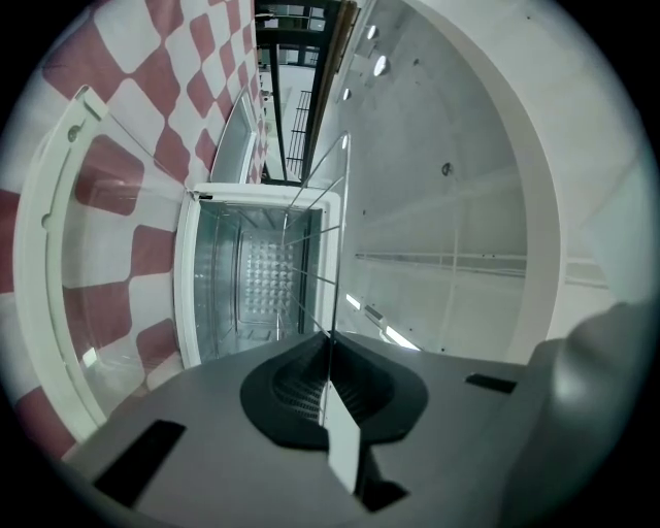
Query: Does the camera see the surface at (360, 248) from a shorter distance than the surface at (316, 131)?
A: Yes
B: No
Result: B
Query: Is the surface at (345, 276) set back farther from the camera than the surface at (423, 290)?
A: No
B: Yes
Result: B
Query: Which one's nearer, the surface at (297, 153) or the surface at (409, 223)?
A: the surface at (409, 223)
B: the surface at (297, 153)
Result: A
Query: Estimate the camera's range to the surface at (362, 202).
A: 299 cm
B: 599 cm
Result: B
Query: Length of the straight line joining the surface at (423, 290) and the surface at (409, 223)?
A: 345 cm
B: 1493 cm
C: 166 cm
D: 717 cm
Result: C
